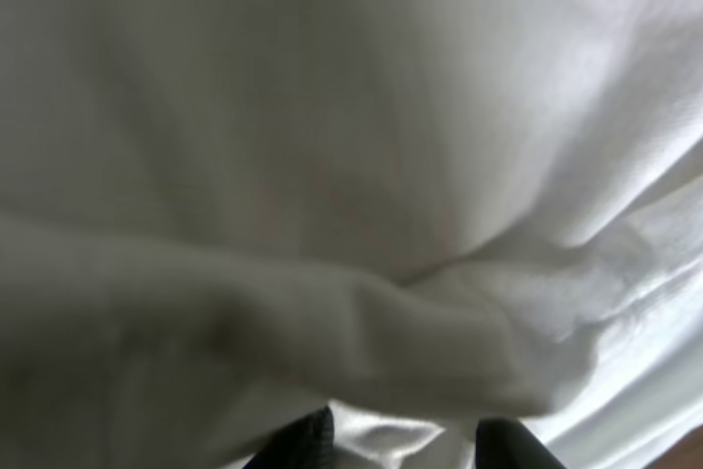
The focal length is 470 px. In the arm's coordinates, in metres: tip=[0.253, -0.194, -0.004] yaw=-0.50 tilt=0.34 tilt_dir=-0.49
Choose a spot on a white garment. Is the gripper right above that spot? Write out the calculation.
White garment: at (445, 212)
Where the gripper would land: (383, 410)
Offset right in the image ~ 0.012 m
Offset up in the image ~ 0.043 m
Image right, in the arm's axes = (cos(yaw), sin(yaw)) = (cos(-0.50), sin(-0.50)) = (0.878, -0.479)
Image up, in the arm's axes = (-sin(yaw), cos(yaw)) = (0.479, 0.878)
Move = offset right * image right + offset up * image up = 0.012 * (0.878, -0.479) + 0.043 * (0.479, 0.878) = (0.031, 0.032) m
Target = tip + move = (0.253, -0.194) + (0.031, 0.032) = (0.284, -0.162) m
Length of the move = sqrt(0.031**2 + 0.032**2) = 0.045 m
Lined up (within 0.02 m)? 0.045 >= 0.02, so no
